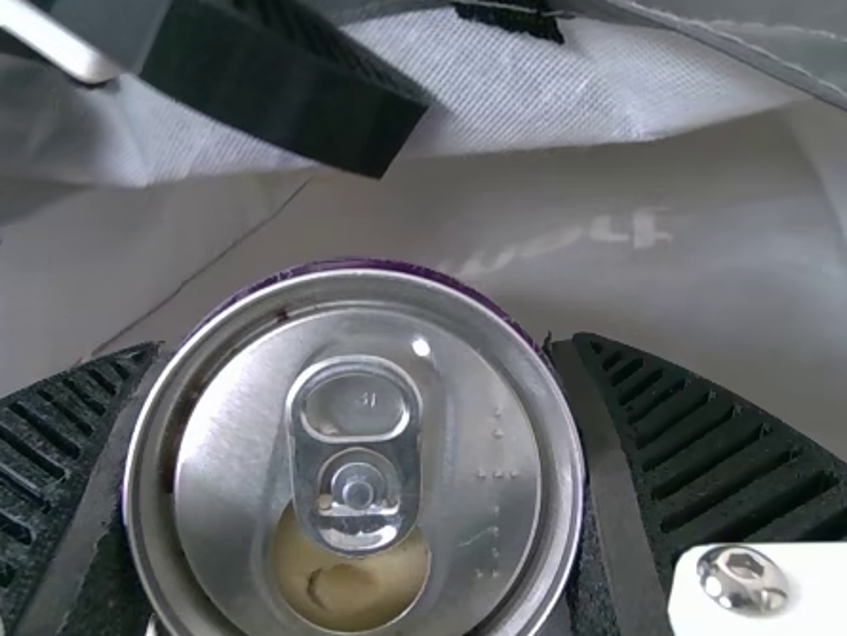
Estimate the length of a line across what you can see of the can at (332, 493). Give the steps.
True size ≈ 5.3 cm
Edges: (124, 493), (581, 493)
Size in pixels = 581 − 124 = 457 px
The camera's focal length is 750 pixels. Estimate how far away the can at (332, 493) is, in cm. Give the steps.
Depth = focal length × true size ÷ size in pixels = 750 × 5.3 ÷ 457 = 8.7 cm
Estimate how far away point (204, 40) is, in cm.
14.8
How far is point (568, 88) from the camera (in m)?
0.174
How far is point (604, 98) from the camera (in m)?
0.173
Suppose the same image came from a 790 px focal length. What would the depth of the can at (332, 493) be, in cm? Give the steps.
Depth = focal length × true size ÷ size in pixels = 790 × 5.3 ÷ 457 = 9.2 cm
